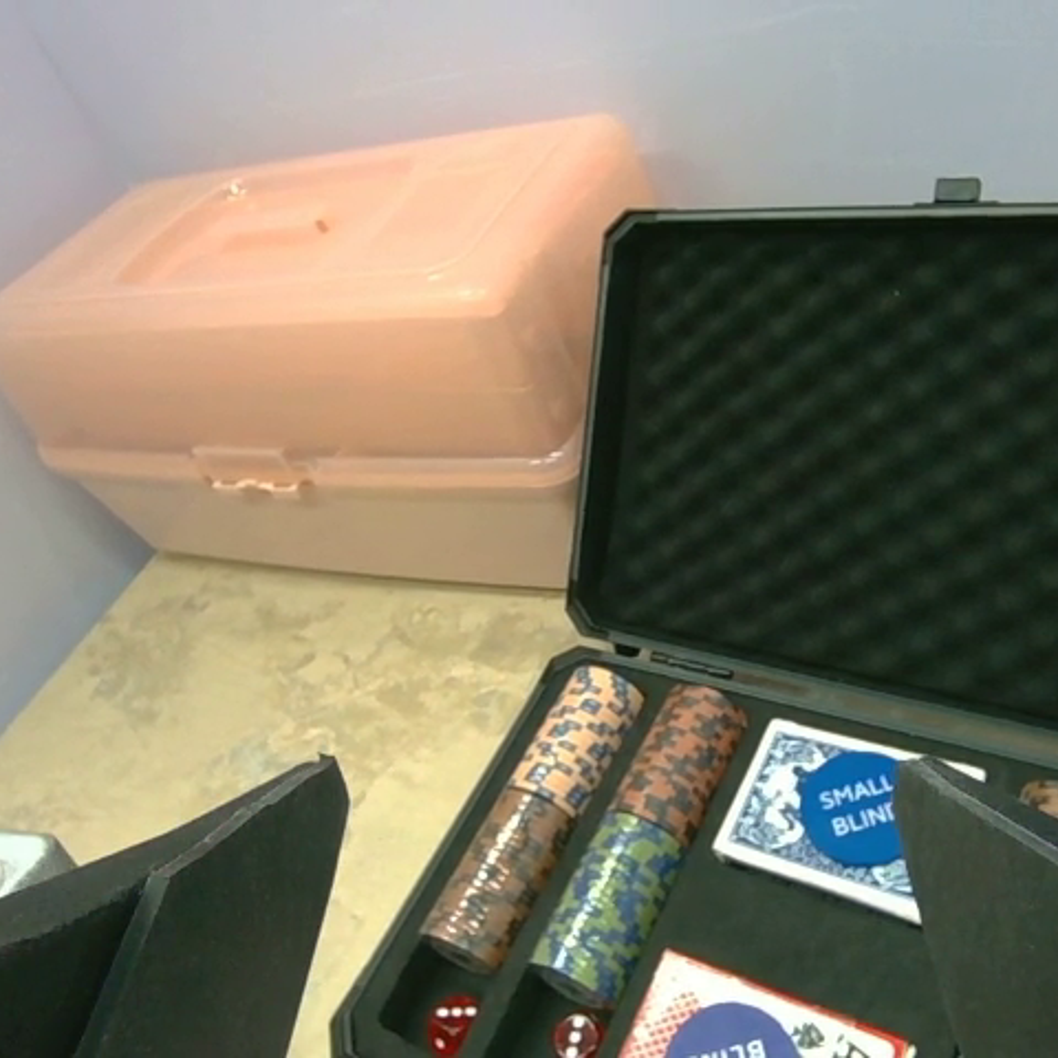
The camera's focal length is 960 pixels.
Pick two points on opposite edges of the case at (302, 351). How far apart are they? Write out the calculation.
Physical size ~ 26.5 cm
Opposite edges: (286, 563), (317, 156)
Size in the image = sqrt((317 - 286)**2 + (563 - 156)**2) = 408 px
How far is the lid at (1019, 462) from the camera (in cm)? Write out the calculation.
Physical size ~ 20.8 cm
Opposite edges: (990, 726), (1048, 207)
Size in the image = sqrt((1048 - 990)**2 + (726 - 207)**2) = 522 px
Distance = focal length * physical size / size in the image = 960 * 20.8 / 522 = 38.3 cm
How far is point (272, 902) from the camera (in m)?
0.115
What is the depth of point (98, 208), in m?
0.710
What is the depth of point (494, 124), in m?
0.596
